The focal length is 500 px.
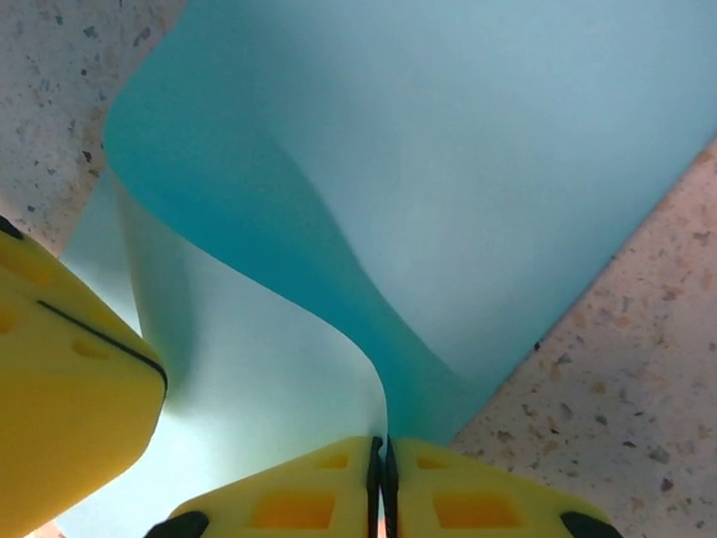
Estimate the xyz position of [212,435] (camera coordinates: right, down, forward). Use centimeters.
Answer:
(-3.3, 3.8, 11.1)

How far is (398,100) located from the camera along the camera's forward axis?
9.2 centimetres

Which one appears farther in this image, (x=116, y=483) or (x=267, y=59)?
(x=116, y=483)

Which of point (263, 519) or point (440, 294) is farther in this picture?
point (440, 294)

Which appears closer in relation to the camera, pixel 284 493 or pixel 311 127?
pixel 284 493

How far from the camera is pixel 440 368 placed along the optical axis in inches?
3.73

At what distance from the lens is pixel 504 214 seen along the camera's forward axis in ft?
0.290

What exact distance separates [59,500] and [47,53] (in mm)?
98

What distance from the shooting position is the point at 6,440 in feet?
0.179

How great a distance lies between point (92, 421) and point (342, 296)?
0.160 feet

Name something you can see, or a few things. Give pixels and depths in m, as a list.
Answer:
- paper (473, 135): 0.088 m

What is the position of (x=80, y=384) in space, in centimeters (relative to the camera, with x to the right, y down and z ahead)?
(-3.4, 1.4, 6.1)

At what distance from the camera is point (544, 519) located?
0.194 feet

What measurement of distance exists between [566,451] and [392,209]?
56mm

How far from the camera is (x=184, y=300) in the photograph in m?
0.109

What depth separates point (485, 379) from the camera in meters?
0.092

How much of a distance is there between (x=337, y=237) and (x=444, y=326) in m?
0.027

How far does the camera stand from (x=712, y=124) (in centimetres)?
7.7
